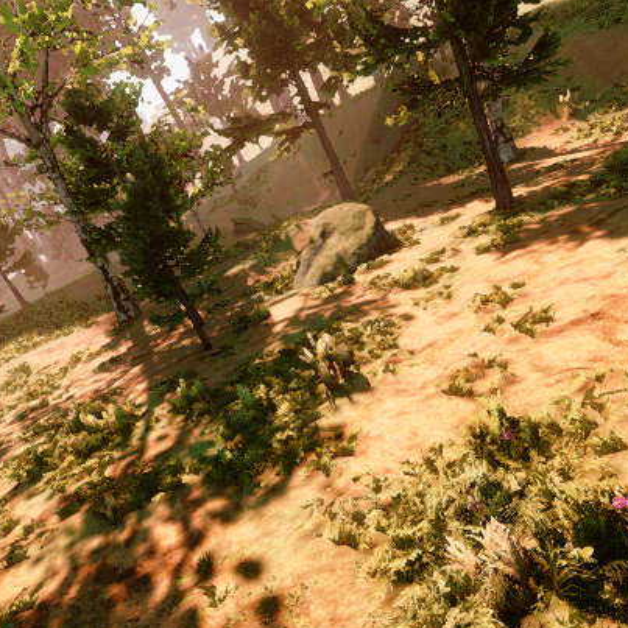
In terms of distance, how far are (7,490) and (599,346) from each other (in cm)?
848

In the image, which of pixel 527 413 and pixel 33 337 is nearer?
pixel 527 413

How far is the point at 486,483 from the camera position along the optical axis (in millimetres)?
3521

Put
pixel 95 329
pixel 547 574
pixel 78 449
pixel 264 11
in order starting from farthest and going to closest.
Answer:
pixel 264 11
pixel 95 329
pixel 78 449
pixel 547 574

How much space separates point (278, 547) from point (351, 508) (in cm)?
70

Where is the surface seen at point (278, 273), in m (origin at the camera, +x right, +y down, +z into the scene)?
(-1.11, -1.18, 15.36)

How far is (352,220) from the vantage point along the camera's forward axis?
511 inches

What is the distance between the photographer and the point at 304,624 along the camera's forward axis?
3.22 m

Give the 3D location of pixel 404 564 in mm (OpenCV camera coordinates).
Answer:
(598, 1674, 3203)

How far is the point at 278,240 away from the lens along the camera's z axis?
55.7 ft

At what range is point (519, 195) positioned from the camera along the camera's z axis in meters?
12.0

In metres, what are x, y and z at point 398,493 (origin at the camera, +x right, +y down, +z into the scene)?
(0.67, 1.45, 3.92)

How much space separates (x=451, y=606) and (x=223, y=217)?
107 ft

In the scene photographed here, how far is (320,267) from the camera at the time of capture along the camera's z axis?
492 inches

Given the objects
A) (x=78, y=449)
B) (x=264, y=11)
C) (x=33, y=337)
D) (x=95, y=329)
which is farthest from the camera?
(x=33, y=337)

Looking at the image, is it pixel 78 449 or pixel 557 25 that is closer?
pixel 78 449

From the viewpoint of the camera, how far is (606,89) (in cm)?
1709

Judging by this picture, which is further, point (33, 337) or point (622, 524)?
point (33, 337)

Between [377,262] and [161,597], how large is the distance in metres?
8.64

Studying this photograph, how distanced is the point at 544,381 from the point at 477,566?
7.23ft

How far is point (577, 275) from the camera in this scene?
6.58 meters

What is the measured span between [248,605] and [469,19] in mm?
9857

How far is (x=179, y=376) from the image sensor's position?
924 cm
